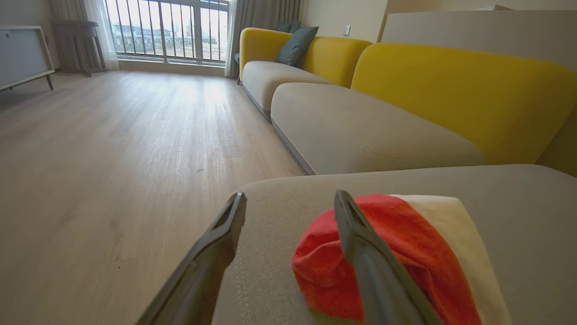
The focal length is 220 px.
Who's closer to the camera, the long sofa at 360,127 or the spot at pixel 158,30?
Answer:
Closer: the long sofa at 360,127
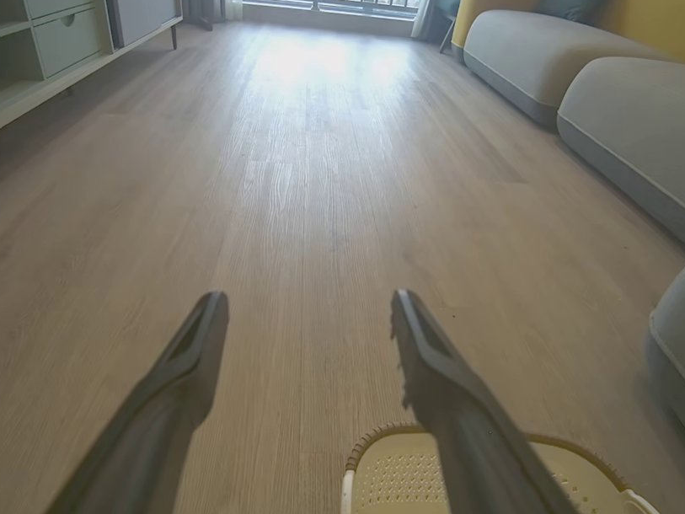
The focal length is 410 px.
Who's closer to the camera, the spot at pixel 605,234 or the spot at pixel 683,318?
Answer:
Closer: the spot at pixel 683,318
